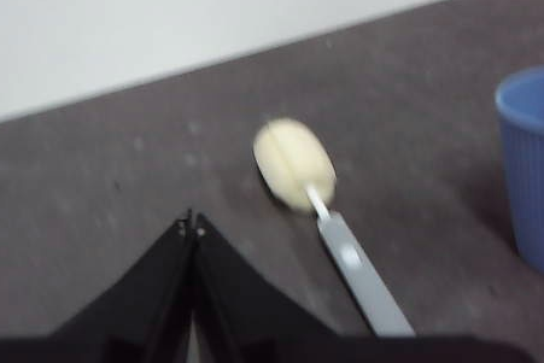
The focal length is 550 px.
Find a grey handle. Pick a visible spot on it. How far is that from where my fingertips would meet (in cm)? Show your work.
Where the fingertips would meet: pixel (191, 233), depth ~ 13.3 cm
Grey handle: pixel (387, 320), depth ~ 30.2 cm
Forward = object depth - fingertip depth = 30.2 - 13.3 = 16.9 cm
Right of the fingertips ~ 10.8 cm
Down from the fingertips ~ 8.2 cm
Distance = sqrt(forward**2 + right**2 + down**2) = sqrt(16.9**2 + 10.8**2 + 8.2**2) = 21.7 cm
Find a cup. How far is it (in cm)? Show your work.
Location: (532, 98)
Edge pixels: (531, 69), (531, 265)
Apparent span = 265 - 69 = 196 px
Real span ~ 11.8 cm
Distance from the camera = focal length * real span / apparent span = 550 * 11.8 / 196 = 33.1 cm
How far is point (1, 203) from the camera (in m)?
0.548
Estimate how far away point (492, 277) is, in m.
0.332
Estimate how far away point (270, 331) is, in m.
0.080
